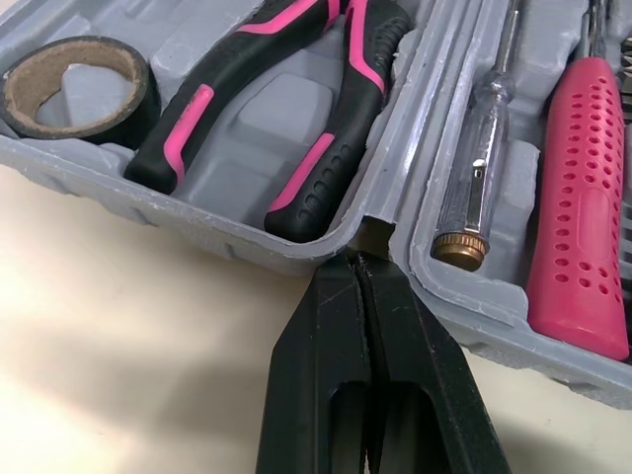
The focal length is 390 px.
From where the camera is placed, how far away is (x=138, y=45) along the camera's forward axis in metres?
0.13

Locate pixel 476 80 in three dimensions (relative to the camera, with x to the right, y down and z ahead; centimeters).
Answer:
(4.9, -4.9, 12.2)

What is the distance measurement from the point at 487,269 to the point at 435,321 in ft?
0.15

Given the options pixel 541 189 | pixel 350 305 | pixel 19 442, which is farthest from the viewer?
pixel 541 189

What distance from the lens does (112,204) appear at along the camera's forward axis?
9.4 centimetres

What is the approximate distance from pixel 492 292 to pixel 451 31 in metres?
0.09

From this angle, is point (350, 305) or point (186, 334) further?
point (186, 334)

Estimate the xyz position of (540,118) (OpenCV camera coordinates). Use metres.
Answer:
(0.073, -0.039, 0.128)

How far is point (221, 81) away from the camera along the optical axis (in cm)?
10.9

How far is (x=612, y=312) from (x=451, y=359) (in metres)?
0.05

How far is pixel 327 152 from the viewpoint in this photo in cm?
10.1

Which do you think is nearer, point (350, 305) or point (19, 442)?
point (350, 305)

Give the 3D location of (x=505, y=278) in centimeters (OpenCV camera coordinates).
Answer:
(4.9, 1.1, 10.3)

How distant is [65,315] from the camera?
10.4 centimetres

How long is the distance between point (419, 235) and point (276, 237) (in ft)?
0.11

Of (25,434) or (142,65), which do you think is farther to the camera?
(142,65)

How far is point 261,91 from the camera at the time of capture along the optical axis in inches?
4.82

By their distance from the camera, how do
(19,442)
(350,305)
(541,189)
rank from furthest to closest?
1. (541,189)
2. (19,442)
3. (350,305)

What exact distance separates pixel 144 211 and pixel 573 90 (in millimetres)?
128

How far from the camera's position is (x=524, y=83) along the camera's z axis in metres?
0.12

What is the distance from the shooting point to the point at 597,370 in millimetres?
77

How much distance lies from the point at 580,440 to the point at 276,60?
0.445ft

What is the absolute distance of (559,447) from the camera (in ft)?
0.31
